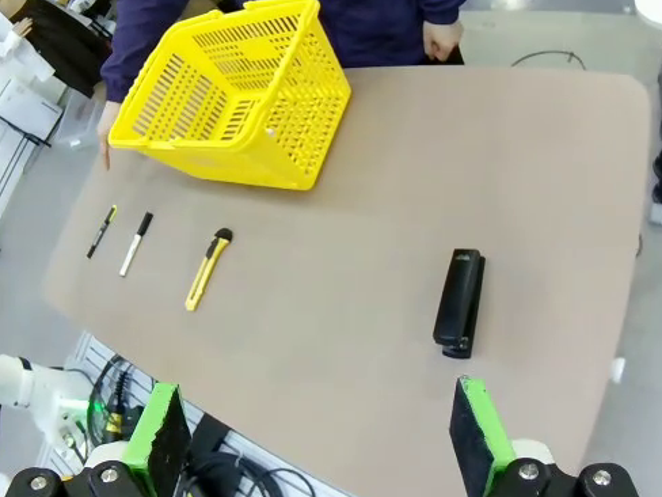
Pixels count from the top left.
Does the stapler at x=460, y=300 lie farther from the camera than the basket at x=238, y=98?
no
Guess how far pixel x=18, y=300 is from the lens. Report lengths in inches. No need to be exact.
Close to 118 in.
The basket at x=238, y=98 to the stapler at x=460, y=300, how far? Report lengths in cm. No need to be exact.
Roughly 61 cm.
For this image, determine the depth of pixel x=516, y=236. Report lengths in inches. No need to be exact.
Around 22 in.
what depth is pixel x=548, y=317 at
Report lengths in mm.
I'd say 495 mm.
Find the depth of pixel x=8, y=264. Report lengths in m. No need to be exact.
Somewhere near 3.32 m.
